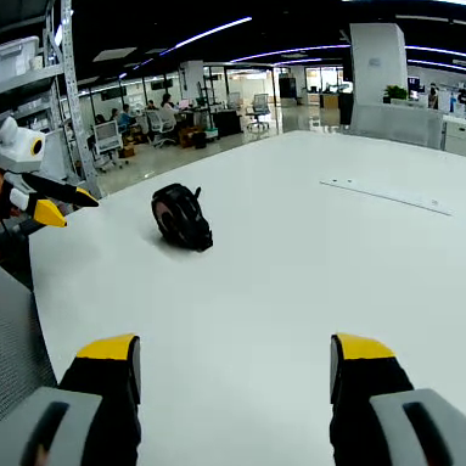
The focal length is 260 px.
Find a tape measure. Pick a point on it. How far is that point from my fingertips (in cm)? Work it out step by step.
Where the fingertips would meet: pixel (244, 334), depth ≈ 12.5 cm
Tape measure: pixel (180, 214), depth ≈ 34.8 cm
Ahead = object depth - fingertip depth = 34.8 - 12.5 = 22.3 cm
Right of the fingertips ≈ -8.1 cm
Down from the fingertips ≈ -6.4 cm
Distance = sqrt(ahead^2 + right^2 + down^2) = sqrt(22.3^2 + (-8.1)^2 + (-6.4)^2) = 24.6 cm
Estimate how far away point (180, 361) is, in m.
0.20
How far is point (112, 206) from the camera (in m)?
0.57
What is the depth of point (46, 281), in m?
0.32
